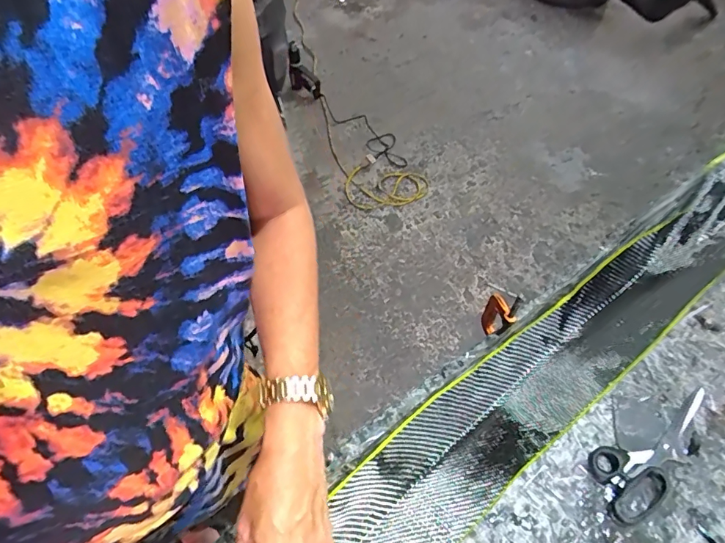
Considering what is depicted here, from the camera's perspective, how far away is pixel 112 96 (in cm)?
20.9

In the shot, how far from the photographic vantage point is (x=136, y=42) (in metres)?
0.21

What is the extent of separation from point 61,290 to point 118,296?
34mm

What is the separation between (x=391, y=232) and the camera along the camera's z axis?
191.0 cm

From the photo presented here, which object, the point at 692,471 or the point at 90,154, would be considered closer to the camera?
the point at 90,154

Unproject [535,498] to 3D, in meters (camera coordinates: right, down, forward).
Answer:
(0.210, 0.276, 0.547)

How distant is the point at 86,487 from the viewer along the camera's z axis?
0.30m

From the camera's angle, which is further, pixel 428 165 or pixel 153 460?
pixel 428 165

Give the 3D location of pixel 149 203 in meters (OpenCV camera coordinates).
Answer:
(-0.117, -0.037, 0.247)

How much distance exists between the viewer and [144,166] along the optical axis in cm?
23.4

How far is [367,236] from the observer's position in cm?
186.8

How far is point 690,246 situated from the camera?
2.338ft

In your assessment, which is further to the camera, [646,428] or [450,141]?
[450,141]

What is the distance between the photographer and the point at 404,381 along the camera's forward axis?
4.700 ft

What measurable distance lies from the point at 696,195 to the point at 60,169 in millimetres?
954

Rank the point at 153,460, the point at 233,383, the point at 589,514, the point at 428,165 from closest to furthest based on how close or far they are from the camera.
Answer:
1. the point at 153,460
2. the point at 233,383
3. the point at 589,514
4. the point at 428,165

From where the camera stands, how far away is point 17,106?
0.18 m

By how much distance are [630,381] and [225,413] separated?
0.55 metres

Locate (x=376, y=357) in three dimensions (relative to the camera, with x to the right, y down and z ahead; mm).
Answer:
(46, 290, 1513)

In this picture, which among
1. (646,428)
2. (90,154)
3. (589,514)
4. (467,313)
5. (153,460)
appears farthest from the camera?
(467,313)

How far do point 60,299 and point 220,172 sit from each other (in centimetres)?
11.5

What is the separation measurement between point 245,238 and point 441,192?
6.067 feet

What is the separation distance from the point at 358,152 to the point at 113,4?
2.06m
